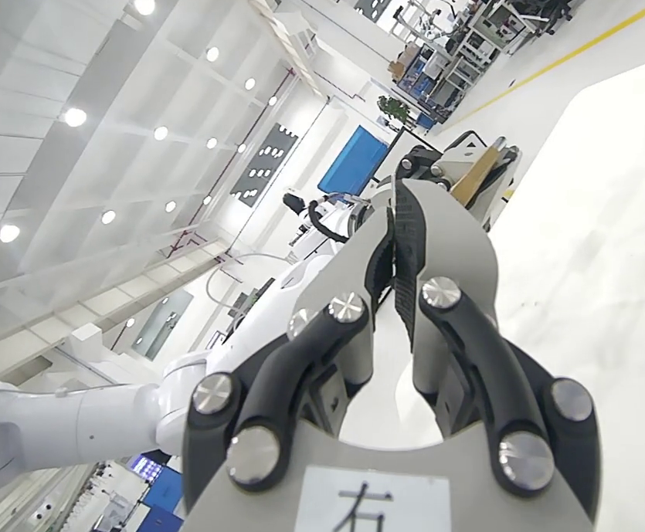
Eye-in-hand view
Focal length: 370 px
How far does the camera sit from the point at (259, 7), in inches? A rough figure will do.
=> 170
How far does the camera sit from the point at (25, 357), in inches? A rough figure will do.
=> 181
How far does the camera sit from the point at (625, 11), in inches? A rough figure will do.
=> 81
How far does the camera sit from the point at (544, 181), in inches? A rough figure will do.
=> 19
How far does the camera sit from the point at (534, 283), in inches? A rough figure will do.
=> 16
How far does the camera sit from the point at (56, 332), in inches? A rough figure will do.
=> 197
